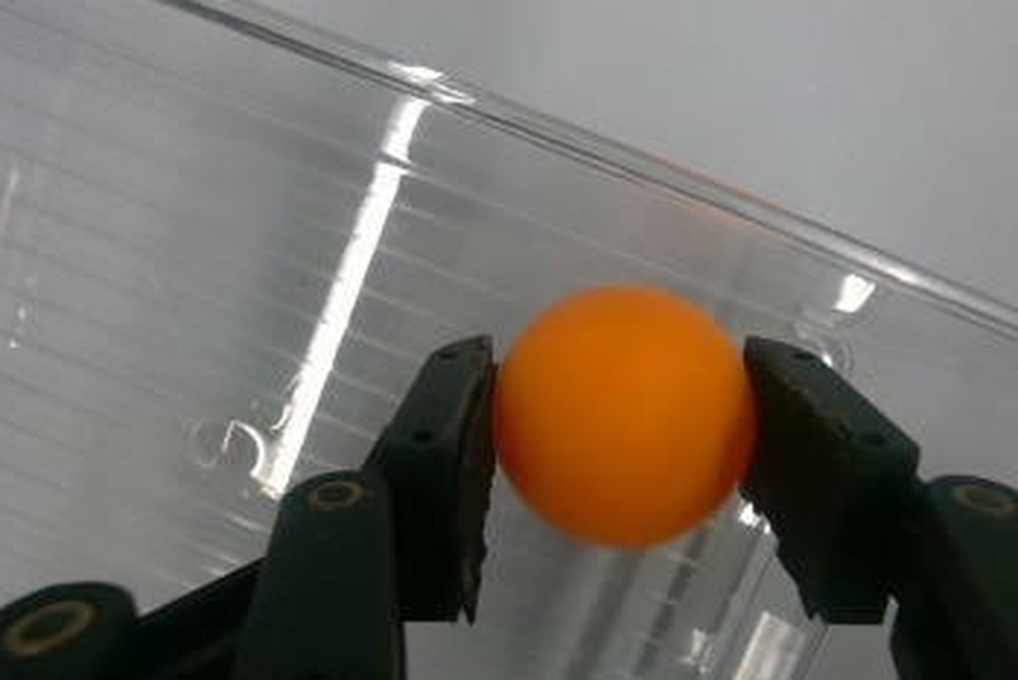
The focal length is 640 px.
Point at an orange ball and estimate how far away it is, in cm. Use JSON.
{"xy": [625, 412], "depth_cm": 7.6}
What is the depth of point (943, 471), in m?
0.15
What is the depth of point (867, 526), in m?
0.07
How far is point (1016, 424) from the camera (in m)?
0.15
